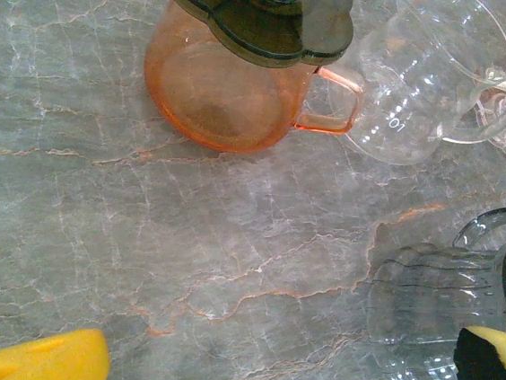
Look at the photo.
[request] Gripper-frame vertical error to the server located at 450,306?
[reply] It's 2.0 in down in the gripper's frame.
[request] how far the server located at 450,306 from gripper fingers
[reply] It's 5.0 in.
